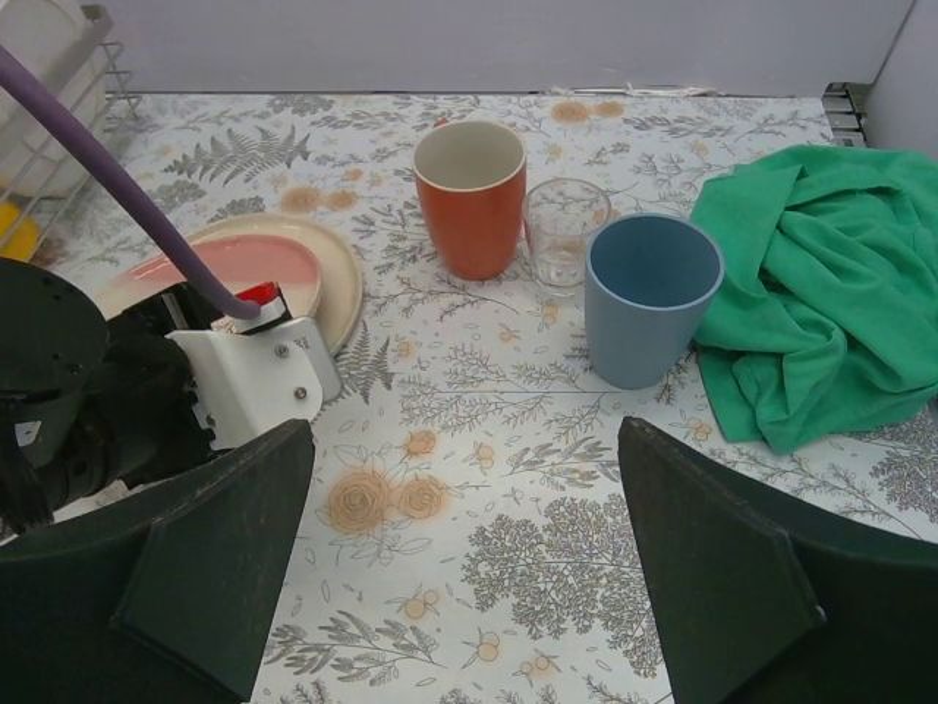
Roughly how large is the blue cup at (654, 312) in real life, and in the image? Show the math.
True size ≈ 11.1 cm
Endpoints: (654, 214), (654, 383)
Apparent size = 383 - 214 = 169 px
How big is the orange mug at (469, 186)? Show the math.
True size ≈ 11.9 cm
Endpoints: (469, 121), (469, 279)
Apparent size = 279 - 121 = 158 px
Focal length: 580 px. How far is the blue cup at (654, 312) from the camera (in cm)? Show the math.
Distance = focal length * true size / apparent size = 580 * 11.1 / 169 = 38.1 cm
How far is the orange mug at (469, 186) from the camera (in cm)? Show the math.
Distance = focal length * true size / apparent size = 580 * 11.9 / 158 = 43.7 cm
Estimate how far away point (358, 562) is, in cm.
35.1
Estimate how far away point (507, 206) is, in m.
0.405
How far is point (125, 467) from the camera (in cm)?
25.8
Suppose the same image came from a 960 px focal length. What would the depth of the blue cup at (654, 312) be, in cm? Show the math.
Distance = focal length * true size / apparent size = 960 * 11.1 / 169 = 63.1 cm
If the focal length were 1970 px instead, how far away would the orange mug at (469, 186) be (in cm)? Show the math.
Distance = focal length * true size / apparent size = 1970 * 11.9 / 158 = 148.4 cm
